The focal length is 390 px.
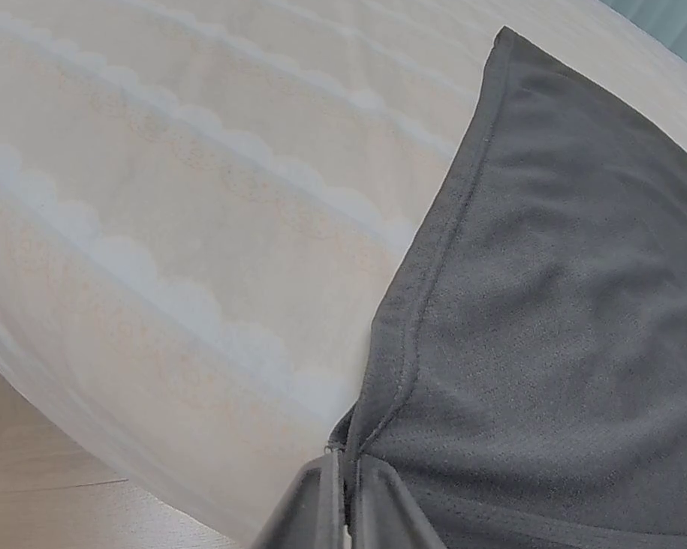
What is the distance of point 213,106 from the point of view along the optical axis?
17.9 cm

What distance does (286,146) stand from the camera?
0.176 meters

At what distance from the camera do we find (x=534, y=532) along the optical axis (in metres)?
0.109

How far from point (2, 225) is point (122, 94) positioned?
8.7cm

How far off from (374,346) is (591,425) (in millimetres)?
87

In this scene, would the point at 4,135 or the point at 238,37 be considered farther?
the point at 238,37

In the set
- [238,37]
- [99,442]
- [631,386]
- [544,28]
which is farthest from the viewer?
[544,28]

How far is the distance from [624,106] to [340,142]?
285 mm

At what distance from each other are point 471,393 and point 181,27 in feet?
0.867

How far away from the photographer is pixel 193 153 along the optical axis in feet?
0.526

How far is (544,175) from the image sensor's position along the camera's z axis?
0.197 metres

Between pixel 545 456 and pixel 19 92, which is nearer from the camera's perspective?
pixel 545 456

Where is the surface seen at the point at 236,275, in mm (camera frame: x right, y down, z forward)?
(-38, 0, 136)

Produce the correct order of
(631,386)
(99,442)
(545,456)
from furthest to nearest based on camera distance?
(99,442) > (631,386) > (545,456)

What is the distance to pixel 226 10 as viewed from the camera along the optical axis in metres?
0.238

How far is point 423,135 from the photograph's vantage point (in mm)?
208

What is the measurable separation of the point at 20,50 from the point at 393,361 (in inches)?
10.59

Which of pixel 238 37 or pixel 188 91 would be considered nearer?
pixel 188 91

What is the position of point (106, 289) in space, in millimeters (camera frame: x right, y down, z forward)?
(-84, 5, 126)

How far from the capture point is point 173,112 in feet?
0.562

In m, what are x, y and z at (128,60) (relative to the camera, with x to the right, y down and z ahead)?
(-0.122, -0.120, 0.185)

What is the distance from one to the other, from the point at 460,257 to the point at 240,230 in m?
0.088

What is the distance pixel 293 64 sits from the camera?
21.6cm
